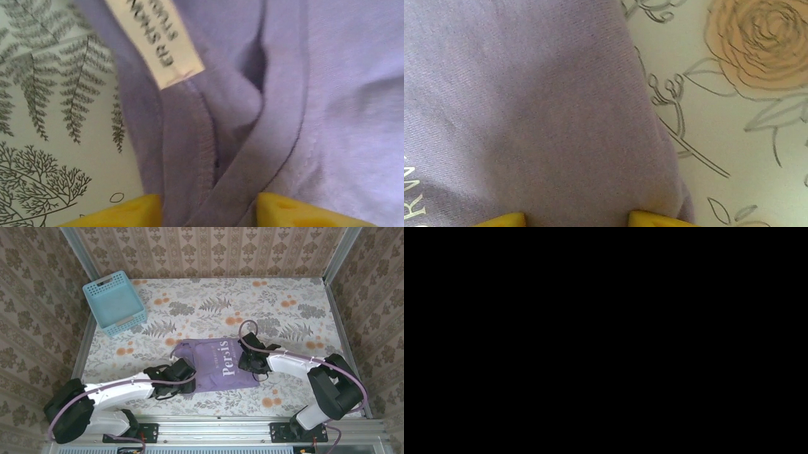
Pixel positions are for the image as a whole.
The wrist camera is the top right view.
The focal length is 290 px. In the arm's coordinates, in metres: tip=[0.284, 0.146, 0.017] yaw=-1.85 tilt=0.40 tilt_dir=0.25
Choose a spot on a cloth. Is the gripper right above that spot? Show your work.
Cloth: pixel (574, 182)
Spot straight below the gripper: (579, 225)
Error right in the picture ≈ -0.001 m
Error up in the picture ≈ 0.014 m
Picture right, in the arm's axes = (cos(yaw), sin(yaw)) = (cos(-1.85), sin(-1.85)) = (-0.276, -0.961)
Picture up, in the arm's axes = (-sin(yaw), cos(yaw)) = (0.961, -0.276)
Move = error right * picture right + error up * picture up = -0.001 * (-0.276, -0.961) + 0.014 * (0.961, -0.276) = (0.014, -0.003) m
New position = tip + move = (0.284, 0.146) + (0.014, -0.003) = (0.298, 0.143) m
Distance to move = sqrt(0.014^2 + (-0.003)^2) = 0.014 m
Lined up (within 0.02 m)? 0.014 < 0.02, so yes
